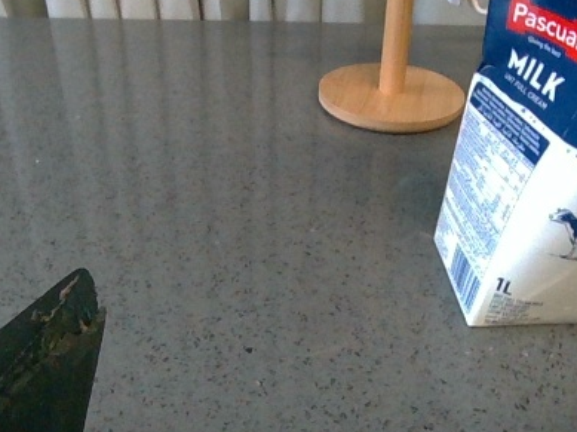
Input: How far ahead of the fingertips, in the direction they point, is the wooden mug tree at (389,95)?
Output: Estimated 39.6 cm.
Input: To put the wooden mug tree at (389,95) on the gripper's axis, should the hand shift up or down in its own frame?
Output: It's down.
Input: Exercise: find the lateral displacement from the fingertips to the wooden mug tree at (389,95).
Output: Just about 8.5 cm right.
